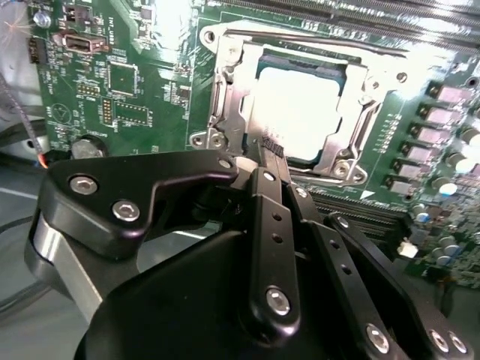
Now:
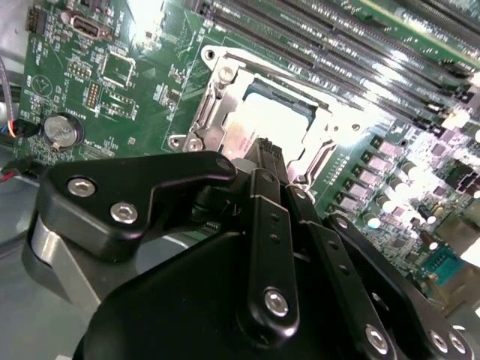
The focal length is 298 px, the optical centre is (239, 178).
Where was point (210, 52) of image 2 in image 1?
[209, 33]
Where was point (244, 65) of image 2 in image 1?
[249, 38]
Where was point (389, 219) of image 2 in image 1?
[469, 180]
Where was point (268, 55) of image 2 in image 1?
[274, 19]
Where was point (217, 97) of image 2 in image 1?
[228, 83]
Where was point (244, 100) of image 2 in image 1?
[257, 78]
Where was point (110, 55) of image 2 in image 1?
[112, 66]
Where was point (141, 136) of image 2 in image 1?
[163, 142]
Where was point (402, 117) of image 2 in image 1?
[464, 49]
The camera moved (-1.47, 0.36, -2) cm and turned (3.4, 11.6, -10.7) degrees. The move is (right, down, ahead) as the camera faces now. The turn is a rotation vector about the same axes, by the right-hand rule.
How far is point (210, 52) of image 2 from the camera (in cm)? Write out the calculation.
Same point in image 1: (209, 33)
Lens distortion: small
With the camera's turn undone = (209, 33) rotated by (-3.4, -11.6, 10.7) degrees = (175, 41)
Parallax in x = 175 - 210 = -35 px
Pixels from centre = 175 - 239 = -64 px
Depth = (focal length · move right - pixels from centre · move ahead) / parallax = (298 · (-1.47) - (-64) · (-2)) / (-35) = (-438.06 - 128) / (-35) = -566.06 / (-35) = 16.2 cm
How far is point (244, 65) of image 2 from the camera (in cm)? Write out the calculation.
Same point in image 1: (249, 38)
Lens distortion: small
With the camera's turn undone = (249, 38) rotated by (-3.4, -11.6, 10.7) degrees = (213, 57)
Parallax in x = 213 - 244 = -31 px
Pixels from centre = 213 - 239 = -26 px
Depth = (focal length · move right - pixels from centre · move ahead) / parallax = (298 · (-1.47) - (-26) · (-2)) / (-31) = (-438.06 - 52) / (-31) = -490.06 / (-31) = 15.8 cm
